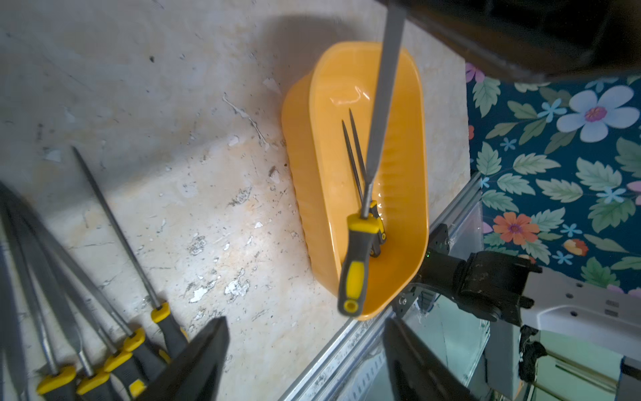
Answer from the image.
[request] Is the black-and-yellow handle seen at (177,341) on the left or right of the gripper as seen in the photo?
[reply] left
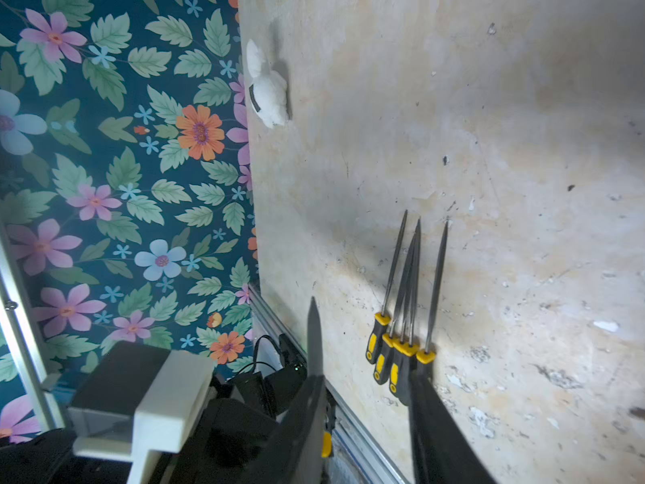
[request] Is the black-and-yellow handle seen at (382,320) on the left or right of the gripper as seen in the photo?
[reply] right
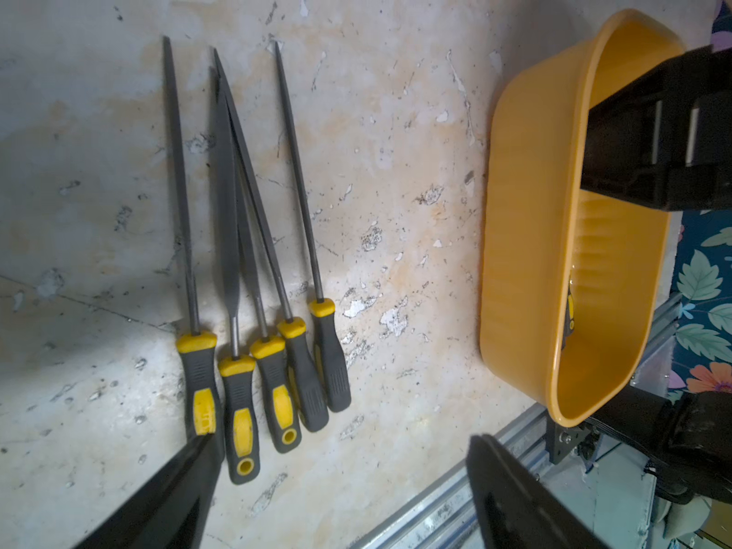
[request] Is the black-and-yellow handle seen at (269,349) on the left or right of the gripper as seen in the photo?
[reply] left
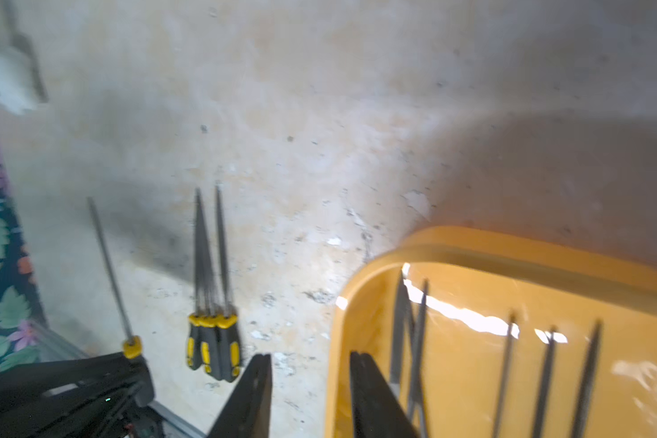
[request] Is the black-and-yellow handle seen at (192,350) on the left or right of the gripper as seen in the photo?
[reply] left
